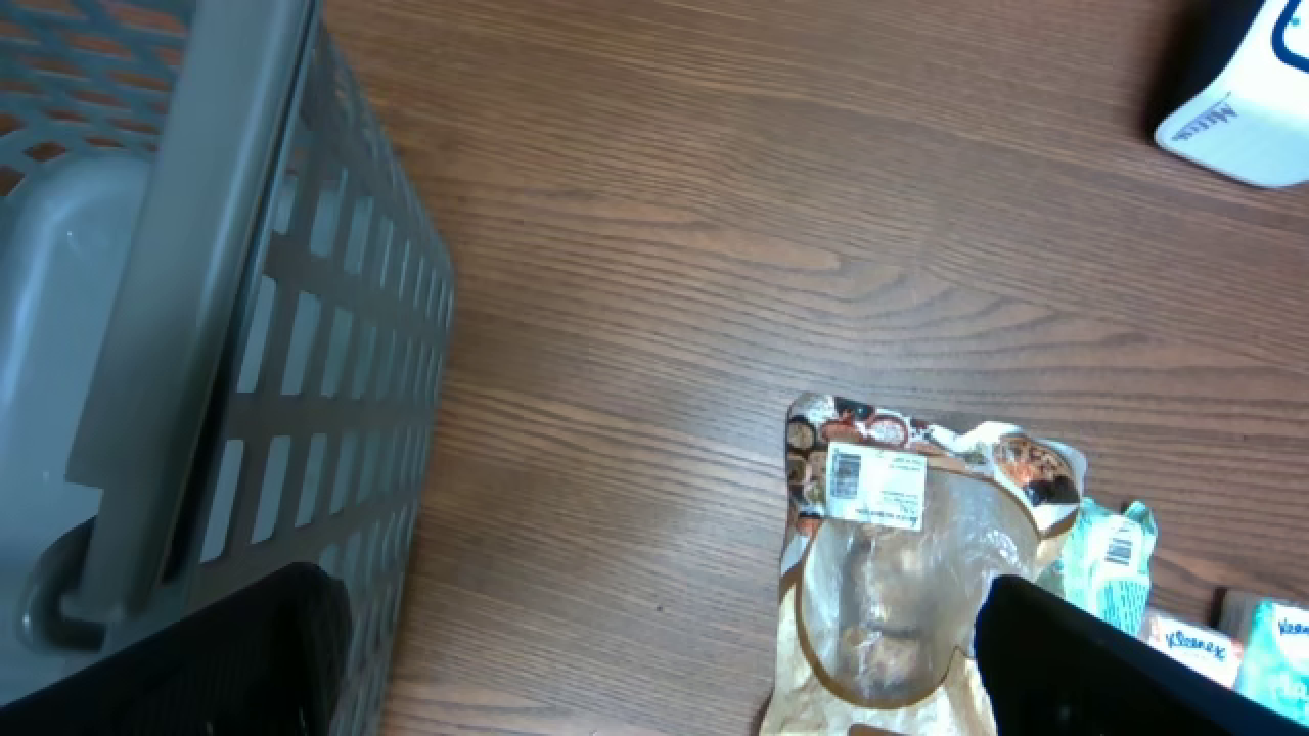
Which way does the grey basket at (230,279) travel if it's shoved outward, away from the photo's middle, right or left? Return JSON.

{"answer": "left"}

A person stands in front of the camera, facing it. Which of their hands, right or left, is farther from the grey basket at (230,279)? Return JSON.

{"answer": "left"}

